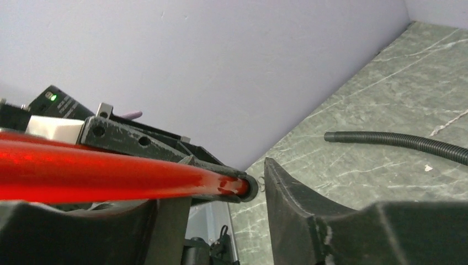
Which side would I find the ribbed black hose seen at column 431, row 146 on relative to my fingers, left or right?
right

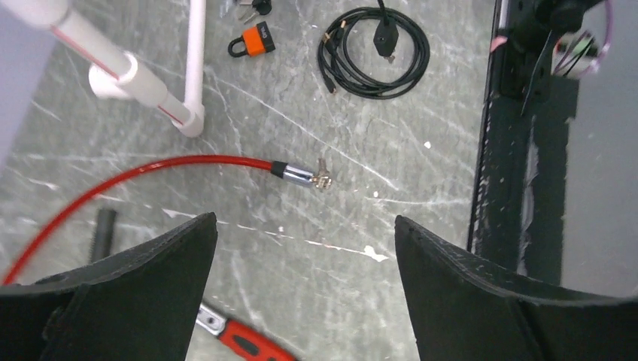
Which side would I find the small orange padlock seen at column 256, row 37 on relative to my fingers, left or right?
left

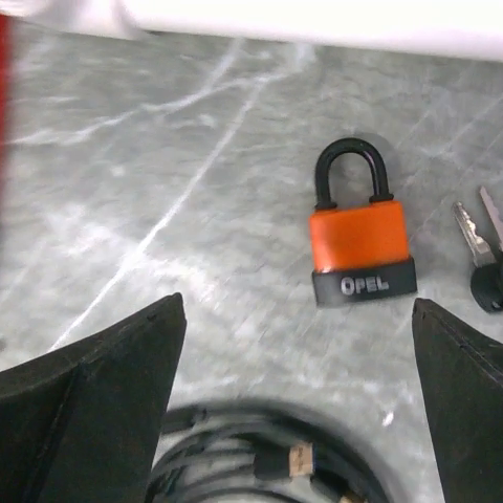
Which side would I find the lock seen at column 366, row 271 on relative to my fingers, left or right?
right

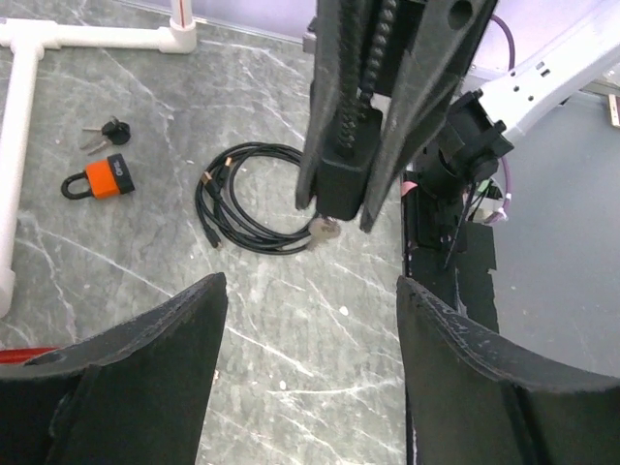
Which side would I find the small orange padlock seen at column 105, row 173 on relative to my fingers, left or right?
left

